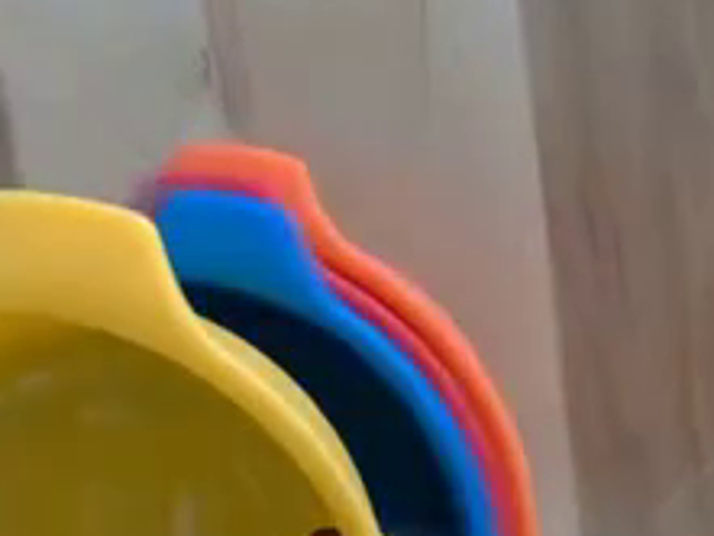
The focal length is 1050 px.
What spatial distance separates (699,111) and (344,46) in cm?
5.6

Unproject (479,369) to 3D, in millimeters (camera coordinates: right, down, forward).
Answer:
(19, 16, 166)

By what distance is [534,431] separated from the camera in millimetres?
175

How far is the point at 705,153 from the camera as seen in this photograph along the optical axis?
0.556ft

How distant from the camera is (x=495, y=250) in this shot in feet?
0.572

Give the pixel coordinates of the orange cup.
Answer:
(492, 440)

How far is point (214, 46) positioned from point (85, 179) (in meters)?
0.032

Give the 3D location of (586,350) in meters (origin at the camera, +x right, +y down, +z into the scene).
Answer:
(0.037, 0.014, 0.173)

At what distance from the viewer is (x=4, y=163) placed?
185 mm

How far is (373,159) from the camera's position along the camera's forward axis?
0.176 metres

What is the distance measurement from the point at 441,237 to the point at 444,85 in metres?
0.024

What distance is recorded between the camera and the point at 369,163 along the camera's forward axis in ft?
0.579

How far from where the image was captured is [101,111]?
18.2cm

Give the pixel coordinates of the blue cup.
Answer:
(269, 259)

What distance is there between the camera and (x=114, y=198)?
183mm

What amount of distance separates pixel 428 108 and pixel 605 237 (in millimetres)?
35
